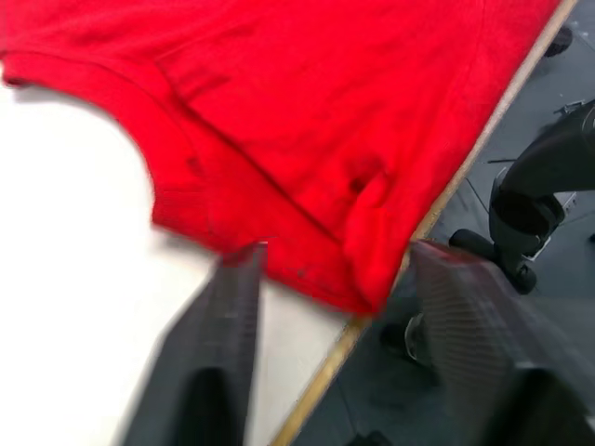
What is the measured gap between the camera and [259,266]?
84 mm

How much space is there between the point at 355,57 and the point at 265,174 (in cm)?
7.0

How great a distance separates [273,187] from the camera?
141mm

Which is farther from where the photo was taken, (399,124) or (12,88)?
(12,88)

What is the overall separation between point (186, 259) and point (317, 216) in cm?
4.9

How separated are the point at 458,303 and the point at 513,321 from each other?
0.035 ft

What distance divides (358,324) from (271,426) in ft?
0.132

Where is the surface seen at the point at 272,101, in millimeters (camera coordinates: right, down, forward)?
(-11, -52, 159)

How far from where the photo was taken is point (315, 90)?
157 millimetres

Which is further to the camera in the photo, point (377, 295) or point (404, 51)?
point (404, 51)

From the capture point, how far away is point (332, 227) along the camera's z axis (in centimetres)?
12.9

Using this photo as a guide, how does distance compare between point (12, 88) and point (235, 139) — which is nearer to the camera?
point (235, 139)

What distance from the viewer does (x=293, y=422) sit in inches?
4.31

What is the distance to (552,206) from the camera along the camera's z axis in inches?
19.54

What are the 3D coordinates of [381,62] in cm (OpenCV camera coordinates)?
(3.7, -7.0, 16.0)

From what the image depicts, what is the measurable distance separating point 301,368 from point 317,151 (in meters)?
0.079

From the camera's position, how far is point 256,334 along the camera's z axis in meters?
0.075

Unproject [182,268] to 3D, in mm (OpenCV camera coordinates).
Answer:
(-40, 16, 127)

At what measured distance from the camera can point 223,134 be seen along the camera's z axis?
0.151m

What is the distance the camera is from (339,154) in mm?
142

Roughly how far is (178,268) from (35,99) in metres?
0.146
